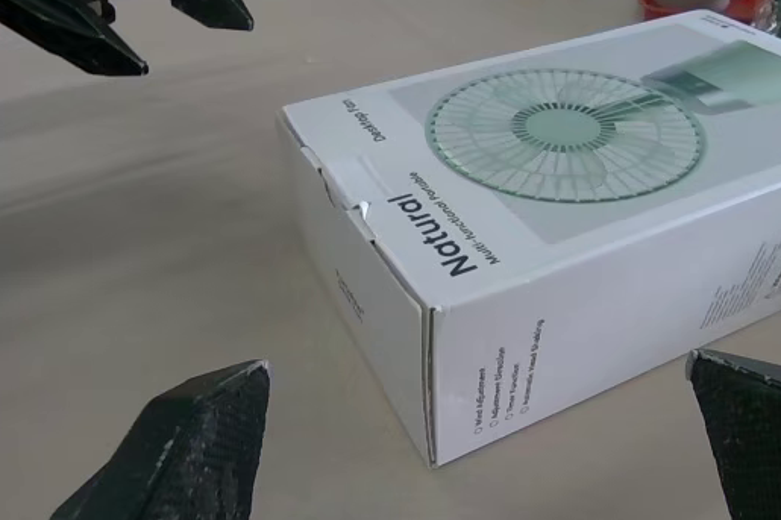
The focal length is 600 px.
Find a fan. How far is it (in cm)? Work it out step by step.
Location: (561, 135)
Endpoints: (428, 135), (702, 135)
Size in pixels = 702 − 428 = 274 px
True size ≈ 10.9 cm
Depth = focal length × true size / size in pixels = 600 × 10.9 / 274 = 23.9 cm
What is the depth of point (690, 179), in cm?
21.3
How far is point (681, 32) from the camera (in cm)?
31.1
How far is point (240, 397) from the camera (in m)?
0.09
